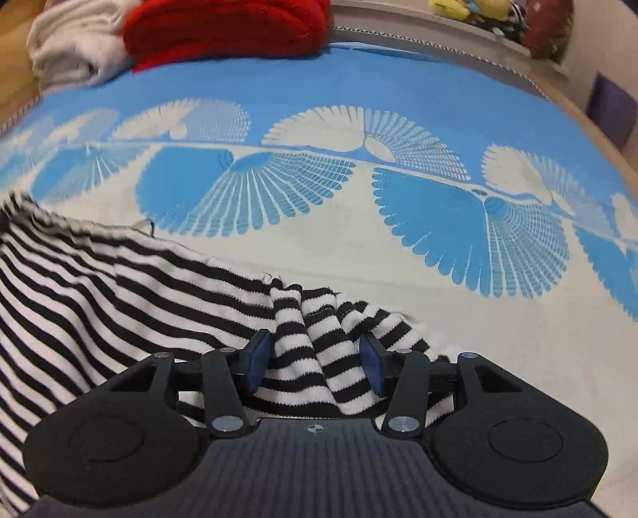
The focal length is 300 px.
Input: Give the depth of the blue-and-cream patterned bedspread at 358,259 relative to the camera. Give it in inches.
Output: ~9.8 in
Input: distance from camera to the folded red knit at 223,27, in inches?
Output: ~21.0 in
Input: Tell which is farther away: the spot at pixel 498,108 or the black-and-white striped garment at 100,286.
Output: the spot at pixel 498,108
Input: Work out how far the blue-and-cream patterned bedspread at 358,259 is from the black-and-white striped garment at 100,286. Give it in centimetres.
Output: ~22.6 cm
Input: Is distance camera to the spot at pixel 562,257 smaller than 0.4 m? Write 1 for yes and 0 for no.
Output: 1
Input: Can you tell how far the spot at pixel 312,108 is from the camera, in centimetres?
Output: ~42.3 cm
